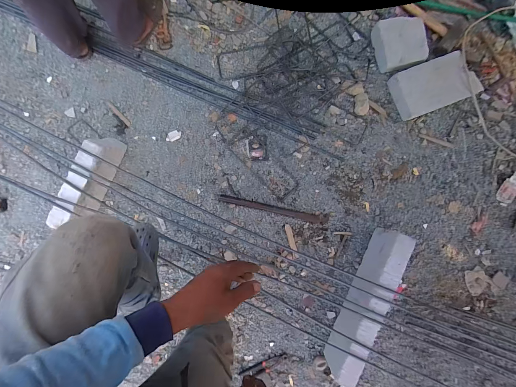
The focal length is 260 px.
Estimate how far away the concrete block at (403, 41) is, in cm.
111.3
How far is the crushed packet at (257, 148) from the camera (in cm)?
112.5
